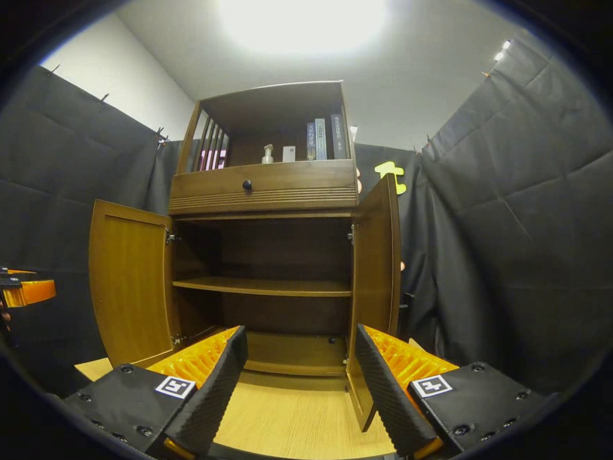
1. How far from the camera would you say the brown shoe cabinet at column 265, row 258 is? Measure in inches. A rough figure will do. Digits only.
35
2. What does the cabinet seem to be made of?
It seems to be made of brown wood.
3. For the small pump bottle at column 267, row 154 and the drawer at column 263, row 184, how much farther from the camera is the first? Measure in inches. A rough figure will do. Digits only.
11
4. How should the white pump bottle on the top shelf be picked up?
Grip it gently around its body and keep it upright, without pressing the pump.
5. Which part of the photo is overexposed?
The bright ceiling light
